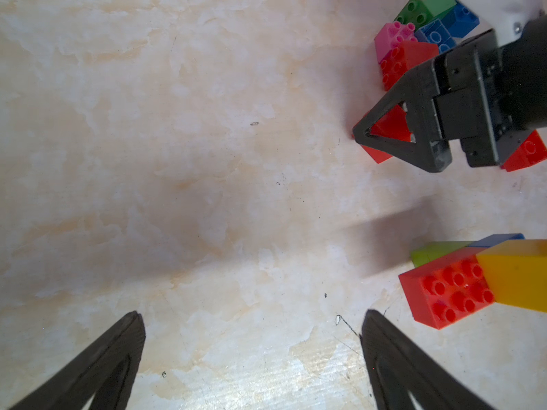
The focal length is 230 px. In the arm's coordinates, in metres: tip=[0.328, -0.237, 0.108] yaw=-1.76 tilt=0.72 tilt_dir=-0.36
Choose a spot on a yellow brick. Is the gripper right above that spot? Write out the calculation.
Yellow brick: pixel (507, 268)
Where the gripper would land: (232, 291)
Offset right in the picture ≈ 0.168 m
Offset up in the picture ≈ 0.018 m
Picture right, in the arm's axes = (cos(yaw), sin(yaw)) = (cos(-1.76), sin(-1.76)) = (-0.188, -0.982)
Picture up, in the arm's axes = (-sin(yaw), cos(yaw)) = (0.982, -0.188)
Move = offset right * picture right + offset up * picture up = 0.168 * (-0.188, -0.982) + 0.018 * (0.982, -0.188) = (-0.014, -0.168) m
New position = tip + move = (0.328, -0.237) + (-0.014, -0.168) = (0.314, -0.405) m
Distance to move = sqrt((-0.014)^2 + (-0.168)^2) = 0.169 m
Lined up (within 0.02 m)? 0.169 >= 0.02, so no
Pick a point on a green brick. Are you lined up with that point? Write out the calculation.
Green brick: pixel (434, 249)
Where the gripper would land: (232, 291)
Offset right in the picture ≈ 0.177 m
Offset up in the picture ≈ 0.030 m
Picture right, in the arm's axes = (cos(yaw), sin(yaw)) = (cos(-1.76), sin(-1.76)) = (-0.188, -0.982)
Picture up, in the arm's axes = (-sin(yaw), cos(yaw)) = (0.982, -0.188)
Move = offset right * picture right + offset up * picture up = 0.177 * (-0.188, -0.982) + 0.030 * (0.982, -0.188) = (-0.004, -0.179) m
New position = tip + move = (0.328, -0.237) + (-0.004, -0.179) = (0.324, -0.416) m
Distance to move = sqrt((-0.004)^2 + (-0.179)^2) = 0.179 m
Lined up (within 0.02 m)? 0.179 >= 0.02, so no
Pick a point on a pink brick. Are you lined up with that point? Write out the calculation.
Pink brick: pixel (395, 31)
Where the gripper would land: (232, 291)
Offset right in the picture ≈ 0.165 m
Offset up in the picture ≈ 0.238 m
Picture right, in the arm's axes = (cos(yaw), sin(yaw)) = (cos(-1.76), sin(-1.76)) = (-0.188, -0.982)
Picture up, in the arm's axes = (-sin(yaw), cos(yaw)) = (0.982, -0.188)
Move = offset right * picture right + offset up * picture up = 0.165 * (-0.188, -0.982) + 0.238 * (0.982, -0.188) = (0.203, -0.207) m
New position = tip + move = (0.328, -0.237) + (0.203, -0.207) = (0.531, -0.444) m
Distance to move = sqrt(0.203^2 + (-0.207)^2) = 0.290 m
Lined up (within 0.02 m)? 0.290 >= 0.02, so no
